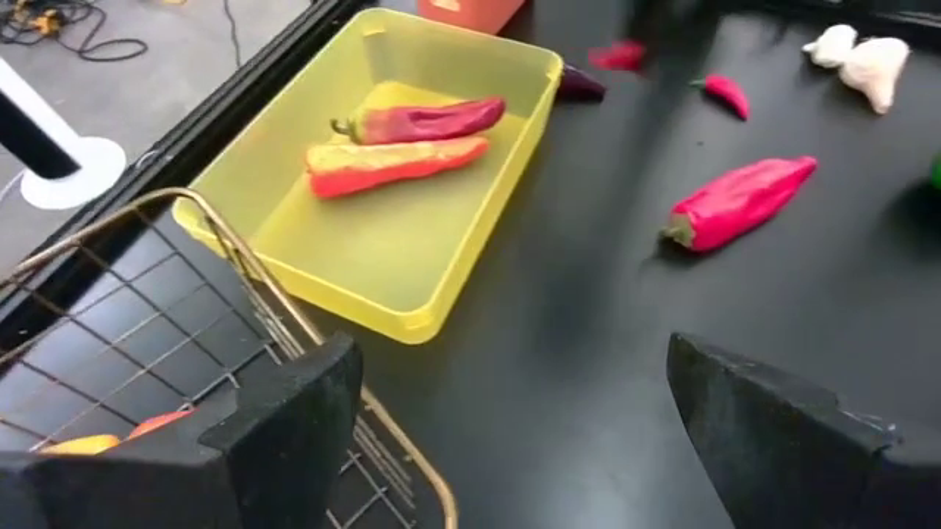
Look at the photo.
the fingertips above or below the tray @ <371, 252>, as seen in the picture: below
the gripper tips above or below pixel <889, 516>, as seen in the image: above
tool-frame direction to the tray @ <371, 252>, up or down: down
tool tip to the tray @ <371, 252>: 10.5 in
